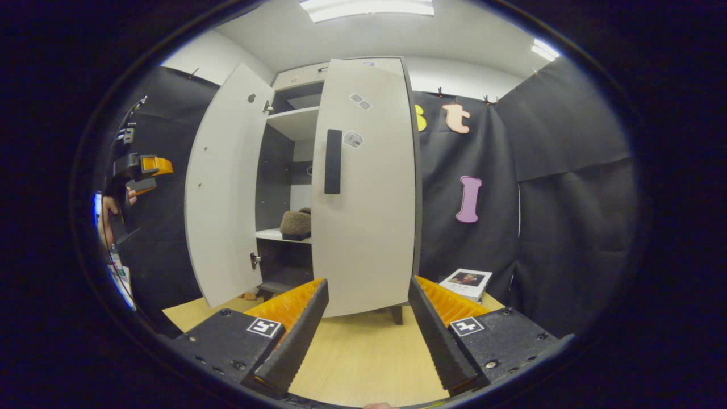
[INFO] viewer distance to the book at x=469, y=282: 568 mm
[INFO] nearer to lens (the white shoe cabinet at x=295, y=122 / the black handle at x=333, y=161): the black handle
[INFO] viewer distance to the fuzzy brown shoe at x=296, y=223: 442 mm
[INFO] the spot at pixel x=293, y=159 distance to camera: 787 mm
